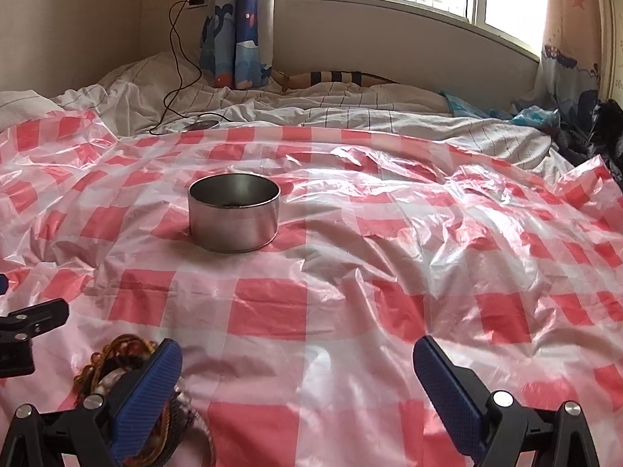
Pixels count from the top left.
<question>Jaw opening for the tin? (in millimetres) Tell me briefly.</question>
<answer>Something like 92 mm.</answer>
<question>Camera-to-tin range? (in millimetres) Tell me briefly.</question>
<answer>Its depth is about 260 mm.</answer>
